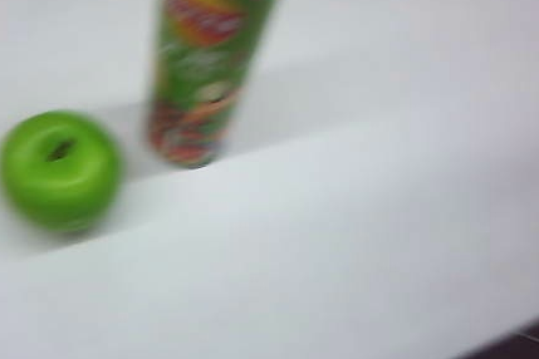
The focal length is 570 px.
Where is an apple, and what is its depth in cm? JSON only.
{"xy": [59, 160], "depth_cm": 35.4}
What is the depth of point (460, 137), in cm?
50.2
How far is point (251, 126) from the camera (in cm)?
46.7
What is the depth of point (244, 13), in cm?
28.4
